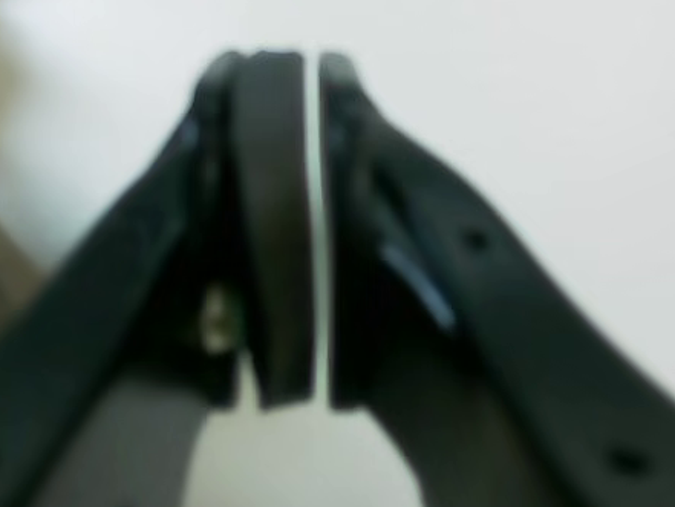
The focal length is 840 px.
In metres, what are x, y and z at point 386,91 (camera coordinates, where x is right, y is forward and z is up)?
(0.012, 0.214, 0.042)

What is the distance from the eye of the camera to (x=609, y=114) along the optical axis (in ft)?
0.685

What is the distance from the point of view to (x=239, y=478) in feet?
0.629

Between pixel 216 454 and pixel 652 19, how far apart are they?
0.153 meters

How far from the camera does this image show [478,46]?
0.216 metres

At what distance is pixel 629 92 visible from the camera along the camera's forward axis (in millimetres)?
210

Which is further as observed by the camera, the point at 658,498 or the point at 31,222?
the point at 31,222

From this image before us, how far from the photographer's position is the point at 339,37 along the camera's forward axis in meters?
0.220

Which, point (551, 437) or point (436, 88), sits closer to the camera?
point (551, 437)

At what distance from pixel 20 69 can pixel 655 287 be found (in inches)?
6.79

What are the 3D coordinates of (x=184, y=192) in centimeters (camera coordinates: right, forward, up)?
(-1.7, 9.1, 0.7)

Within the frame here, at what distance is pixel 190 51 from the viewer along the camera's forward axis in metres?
0.222

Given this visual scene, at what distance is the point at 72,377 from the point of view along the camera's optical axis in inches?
2.63

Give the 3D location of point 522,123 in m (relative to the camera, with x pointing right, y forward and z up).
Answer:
(0.046, 0.210, 0.033)

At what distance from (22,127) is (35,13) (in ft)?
0.115

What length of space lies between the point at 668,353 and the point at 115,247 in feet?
0.485

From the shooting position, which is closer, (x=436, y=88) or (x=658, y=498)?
(x=658, y=498)

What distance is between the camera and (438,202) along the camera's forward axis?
0.089m

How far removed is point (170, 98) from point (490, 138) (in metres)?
0.084

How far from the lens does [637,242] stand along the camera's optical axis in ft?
0.657

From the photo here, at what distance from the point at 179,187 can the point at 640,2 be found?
16.8 cm
